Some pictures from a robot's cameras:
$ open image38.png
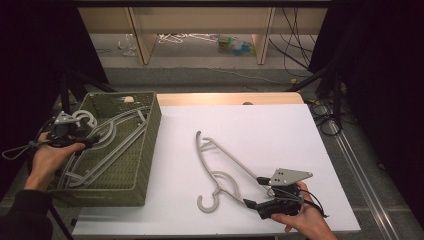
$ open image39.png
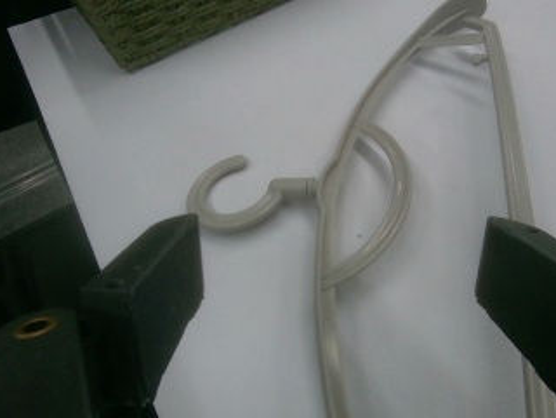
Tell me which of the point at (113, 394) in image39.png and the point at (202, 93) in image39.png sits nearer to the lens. the point at (113, 394) in image39.png
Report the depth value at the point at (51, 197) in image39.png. 109.3 centimetres
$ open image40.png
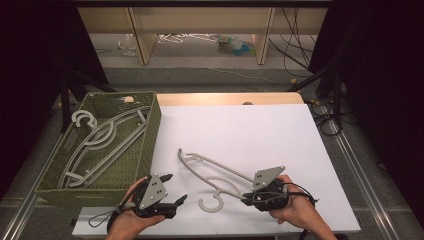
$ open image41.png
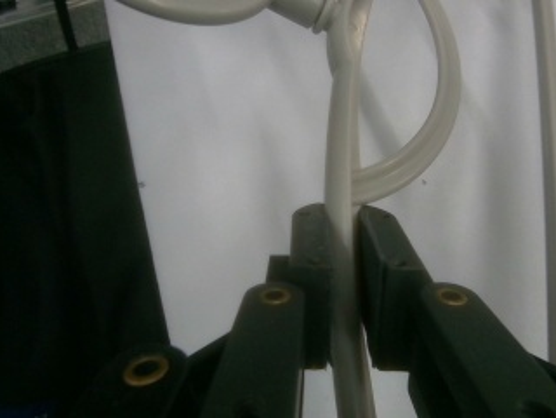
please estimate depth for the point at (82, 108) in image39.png 32.2 centimetres
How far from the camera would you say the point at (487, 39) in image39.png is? 25.5 centimetres
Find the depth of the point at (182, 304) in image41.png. 16.6 centimetres
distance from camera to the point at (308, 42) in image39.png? 33.4 centimetres
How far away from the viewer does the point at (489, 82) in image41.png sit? 19.0 centimetres
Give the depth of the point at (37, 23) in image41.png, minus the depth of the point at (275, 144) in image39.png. 78.2 centimetres
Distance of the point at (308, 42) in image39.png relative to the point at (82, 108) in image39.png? 19.9 centimetres
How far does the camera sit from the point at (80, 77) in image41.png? 30.2 centimetres
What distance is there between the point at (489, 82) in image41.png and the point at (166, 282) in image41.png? 18.9 centimetres
